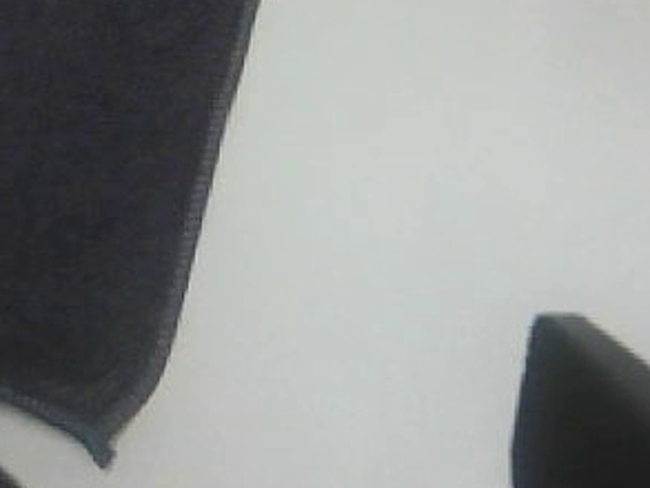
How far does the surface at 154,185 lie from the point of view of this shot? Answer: Somewhere near 0.380 metres.
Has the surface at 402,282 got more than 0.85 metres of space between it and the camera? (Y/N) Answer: N
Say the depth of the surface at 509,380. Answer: It's about 0.359 metres away.
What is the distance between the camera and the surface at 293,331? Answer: Around 0.361 metres.
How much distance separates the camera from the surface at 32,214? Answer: The depth is 0.372 metres.
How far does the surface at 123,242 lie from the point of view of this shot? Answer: It's roughly 0.370 metres from the lens.
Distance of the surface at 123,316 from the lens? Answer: About 0.359 metres.
